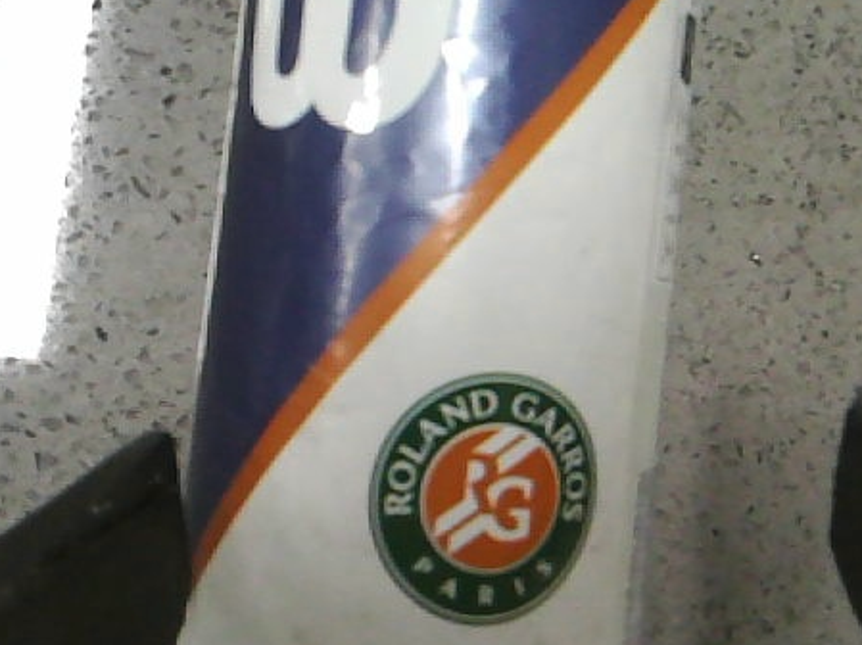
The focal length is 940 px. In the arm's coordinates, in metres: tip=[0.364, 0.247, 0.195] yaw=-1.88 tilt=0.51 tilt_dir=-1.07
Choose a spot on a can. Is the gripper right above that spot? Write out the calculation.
Can: pixel (463, 256)
Spot straight below the gripper: (517, 490)
Offset right in the picture ~ -0.006 m
Offset up in the picture ~ 0.029 m
Picture right, in the arm's axes = (cos(yaw), sin(yaw)) = (cos(-1.88), sin(-1.88)) = (-0.304, -0.953)
Picture up, in the arm's axes = (-sin(yaw), cos(yaw)) = (0.953, -0.304)
Move = offset right * picture right + offset up * picture up = -0.006 * (-0.304, -0.953) + 0.029 * (0.953, -0.304) = (0.029, -0.003) m
Goal = tip + move = (0.364, 0.247) + (0.029, -0.003) = (0.393, 0.244) m
Length of the move = sqrt(0.029**2 + (-0.003)**2) = 0.029 m
Lined up (within 0.02 m)? 0.029 >= 0.02, so no
